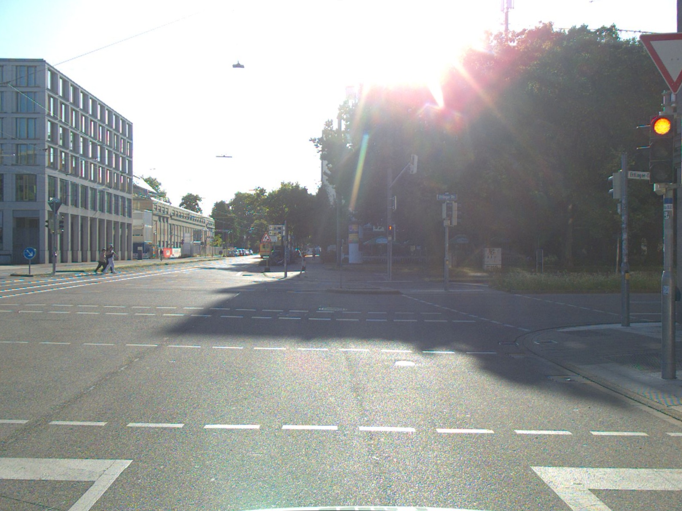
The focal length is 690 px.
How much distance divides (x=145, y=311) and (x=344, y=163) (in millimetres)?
32007

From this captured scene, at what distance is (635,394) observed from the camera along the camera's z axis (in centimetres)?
801

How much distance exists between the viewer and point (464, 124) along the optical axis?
43.5 metres

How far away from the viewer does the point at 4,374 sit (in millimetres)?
8617

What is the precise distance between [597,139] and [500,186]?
669 cm

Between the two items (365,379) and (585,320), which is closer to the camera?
(365,379)

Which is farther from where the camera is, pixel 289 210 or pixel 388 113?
pixel 289 210

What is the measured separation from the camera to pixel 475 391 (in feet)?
26.4

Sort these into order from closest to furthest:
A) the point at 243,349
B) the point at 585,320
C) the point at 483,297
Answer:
the point at 243,349 → the point at 585,320 → the point at 483,297

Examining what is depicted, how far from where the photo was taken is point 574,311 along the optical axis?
1834 cm

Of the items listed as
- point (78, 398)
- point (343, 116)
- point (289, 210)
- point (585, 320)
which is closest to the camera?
point (78, 398)

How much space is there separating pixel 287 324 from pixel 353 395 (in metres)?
7.45

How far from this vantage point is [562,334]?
1350 centimetres

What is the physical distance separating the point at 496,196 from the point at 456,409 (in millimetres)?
39613

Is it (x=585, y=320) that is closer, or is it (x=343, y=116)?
(x=585, y=320)

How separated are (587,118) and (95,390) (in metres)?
41.0

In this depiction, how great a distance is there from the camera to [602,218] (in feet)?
137

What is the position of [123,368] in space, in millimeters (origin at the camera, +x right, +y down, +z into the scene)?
(-2855, 1417, 9034)

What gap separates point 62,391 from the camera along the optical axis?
751cm

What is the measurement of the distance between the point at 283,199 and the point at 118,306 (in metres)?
59.2

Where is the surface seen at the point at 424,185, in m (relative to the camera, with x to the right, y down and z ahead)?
(5.38, -4.30, 44.29)

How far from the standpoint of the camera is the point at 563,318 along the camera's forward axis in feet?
55.3

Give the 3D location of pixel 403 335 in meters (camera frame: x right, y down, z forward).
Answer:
(1.23, 1.49, 13.44)
